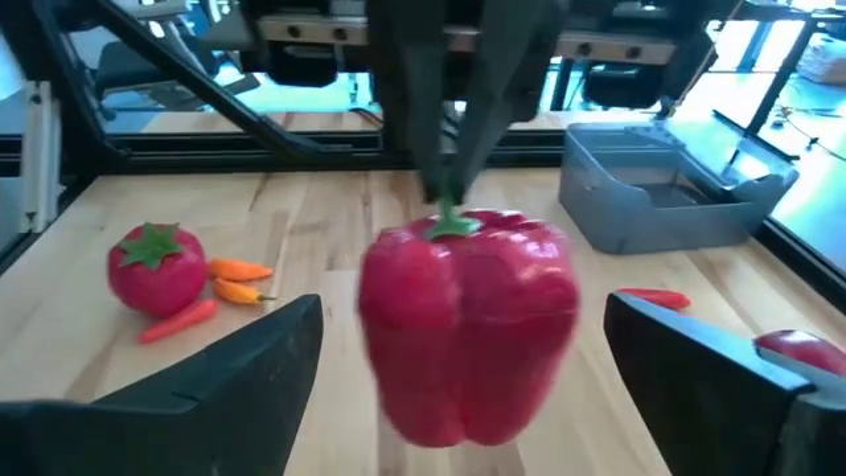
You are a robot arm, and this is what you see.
Compared with the thin orange carrot @ (239,292), the red pepper @ (468,298) sits to the right in the photo.
toward the thin orange carrot @ (239,292), the camera-relative depth direction for the red pepper @ (468,298): farther
